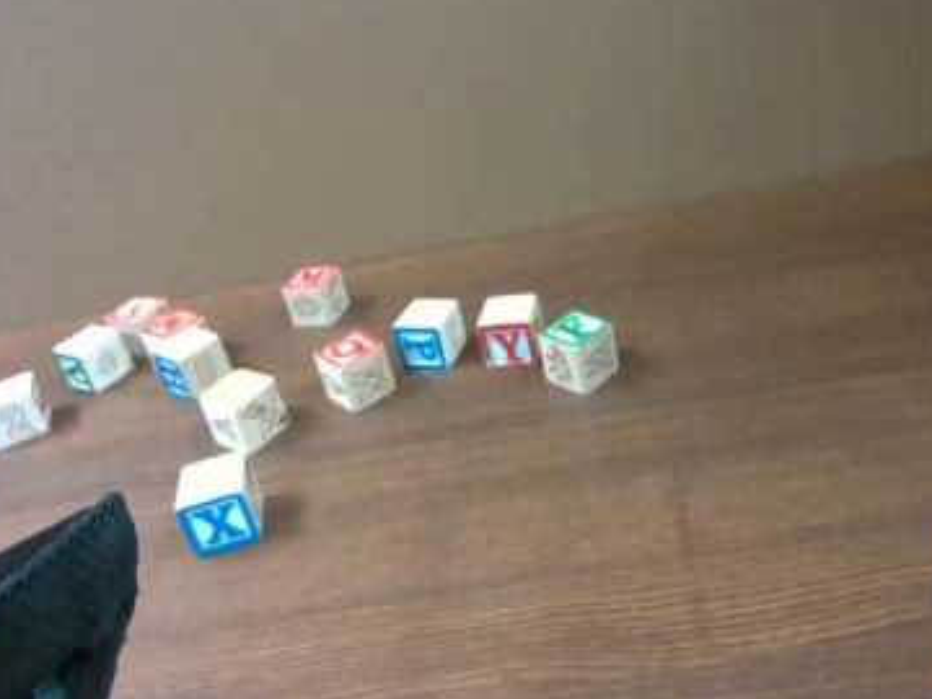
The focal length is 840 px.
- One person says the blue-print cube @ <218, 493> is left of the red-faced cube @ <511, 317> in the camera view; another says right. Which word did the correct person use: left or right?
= left
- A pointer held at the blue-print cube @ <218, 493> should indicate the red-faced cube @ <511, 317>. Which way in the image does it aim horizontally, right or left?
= right
